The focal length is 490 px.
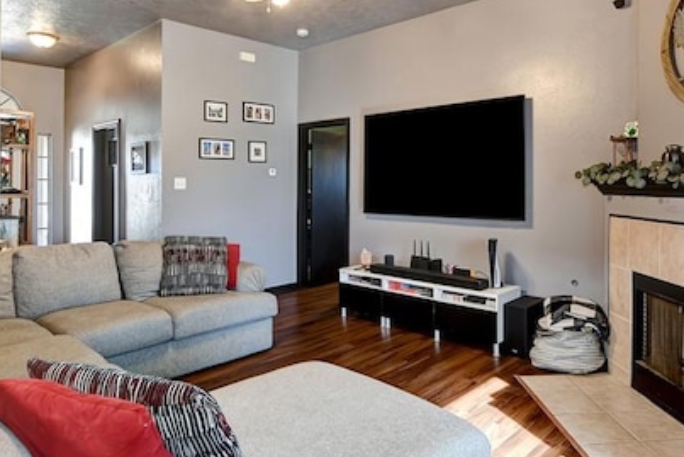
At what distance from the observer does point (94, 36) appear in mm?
5355

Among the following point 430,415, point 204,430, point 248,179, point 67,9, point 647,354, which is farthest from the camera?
point 248,179

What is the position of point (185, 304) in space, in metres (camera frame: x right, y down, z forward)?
(-0.97, 0.46, 3.28)

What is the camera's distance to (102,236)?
6.40m

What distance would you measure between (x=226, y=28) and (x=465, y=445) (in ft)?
14.9

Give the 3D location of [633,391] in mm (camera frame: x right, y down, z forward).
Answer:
(1702, 939, 2807)

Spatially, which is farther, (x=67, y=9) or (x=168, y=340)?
(x=67, y=9)

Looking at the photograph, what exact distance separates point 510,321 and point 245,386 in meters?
2.17

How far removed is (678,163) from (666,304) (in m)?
0.79

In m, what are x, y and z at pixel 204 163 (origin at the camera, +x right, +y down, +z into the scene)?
(-1.37, -0.68, 5.09)

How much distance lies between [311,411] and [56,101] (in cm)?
696

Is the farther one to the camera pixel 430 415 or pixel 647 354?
pixel 647 354

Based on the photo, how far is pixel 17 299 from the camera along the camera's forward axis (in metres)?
3.07

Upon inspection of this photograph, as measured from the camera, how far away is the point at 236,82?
5.22 m

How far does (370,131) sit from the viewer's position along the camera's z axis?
477 centimetres

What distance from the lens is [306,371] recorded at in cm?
206

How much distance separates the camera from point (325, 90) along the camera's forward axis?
17.5 feet

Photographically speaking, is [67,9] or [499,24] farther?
[67,9]

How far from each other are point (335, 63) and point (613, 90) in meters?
2.95

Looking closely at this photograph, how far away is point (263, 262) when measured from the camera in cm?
560

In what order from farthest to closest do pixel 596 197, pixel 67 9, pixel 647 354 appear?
pixel 67 9 → pixel 596 197 → pixel 647 354

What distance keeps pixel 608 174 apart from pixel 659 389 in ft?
4.01

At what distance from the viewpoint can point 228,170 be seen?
5264 millimetres
